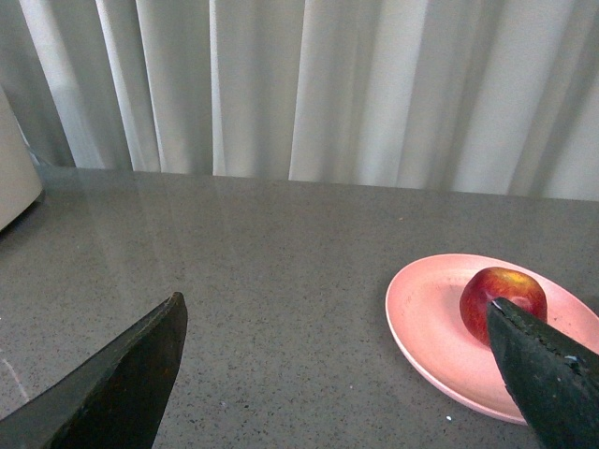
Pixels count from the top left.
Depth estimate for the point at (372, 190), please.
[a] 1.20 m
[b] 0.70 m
b
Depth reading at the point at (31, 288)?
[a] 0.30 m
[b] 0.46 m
b
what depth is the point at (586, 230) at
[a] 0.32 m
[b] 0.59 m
b
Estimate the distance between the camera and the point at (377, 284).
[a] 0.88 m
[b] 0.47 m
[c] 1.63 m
b
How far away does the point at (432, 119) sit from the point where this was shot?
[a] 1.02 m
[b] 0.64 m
b
